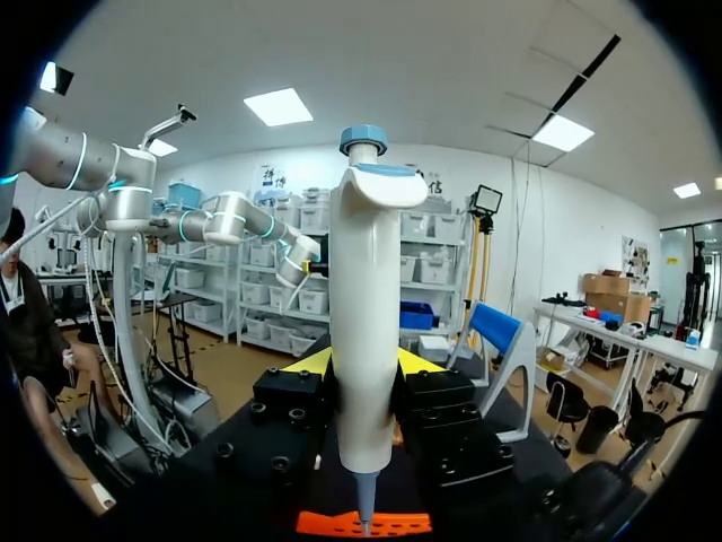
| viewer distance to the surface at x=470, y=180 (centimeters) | 258 |
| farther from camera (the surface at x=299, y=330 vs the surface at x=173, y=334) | surface at x=299, y=330 |
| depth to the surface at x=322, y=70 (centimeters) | 146 |
